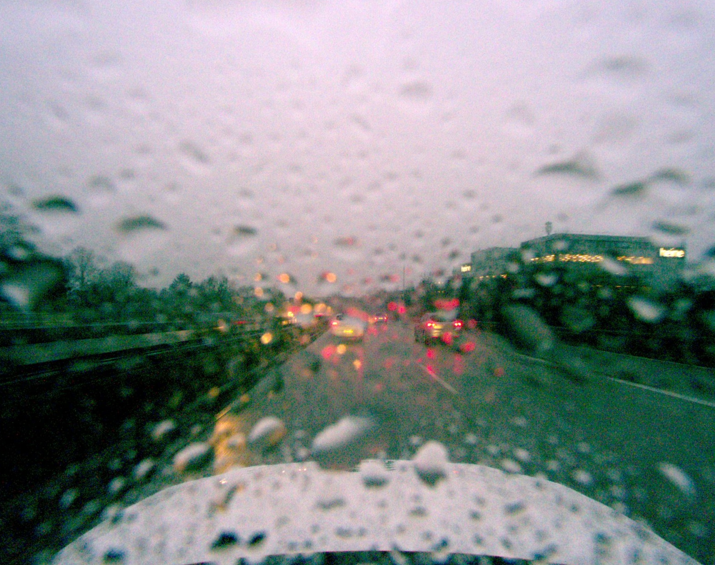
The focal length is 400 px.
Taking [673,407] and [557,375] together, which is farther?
[557,375]

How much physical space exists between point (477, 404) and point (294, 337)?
669 inches

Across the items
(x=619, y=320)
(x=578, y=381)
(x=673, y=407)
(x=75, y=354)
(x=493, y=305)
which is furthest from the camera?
(x=493, y=305)

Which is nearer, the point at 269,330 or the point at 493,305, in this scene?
the point at 269,330

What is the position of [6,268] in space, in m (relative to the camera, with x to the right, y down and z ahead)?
(-22.98, -0.86, 26.22)

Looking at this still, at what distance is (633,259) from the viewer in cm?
2540

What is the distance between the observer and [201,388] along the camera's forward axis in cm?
758

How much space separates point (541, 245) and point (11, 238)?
116ft

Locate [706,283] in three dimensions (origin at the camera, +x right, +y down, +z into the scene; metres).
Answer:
(30.86, 0.13, 35.26)

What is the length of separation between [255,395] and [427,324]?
11502 mm

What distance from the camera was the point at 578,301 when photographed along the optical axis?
74.5 feet

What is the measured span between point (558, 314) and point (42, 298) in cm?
3192

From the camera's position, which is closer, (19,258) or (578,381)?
(578,381)

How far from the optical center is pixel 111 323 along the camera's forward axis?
19.7 ft

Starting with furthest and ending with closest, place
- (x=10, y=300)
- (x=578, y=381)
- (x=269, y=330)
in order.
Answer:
(x=10, y=300)
(x=269, y=330)
(x=578, y=381)

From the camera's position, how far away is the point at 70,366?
543cm

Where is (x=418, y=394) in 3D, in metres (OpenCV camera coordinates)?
(1.15, 2.05, 7.27)

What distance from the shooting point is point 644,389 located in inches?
290

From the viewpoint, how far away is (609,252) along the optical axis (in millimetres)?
25048

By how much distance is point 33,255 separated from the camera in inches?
1076

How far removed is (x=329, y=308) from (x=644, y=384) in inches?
546

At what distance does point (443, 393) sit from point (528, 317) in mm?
23863

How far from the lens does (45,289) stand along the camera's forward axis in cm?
2794
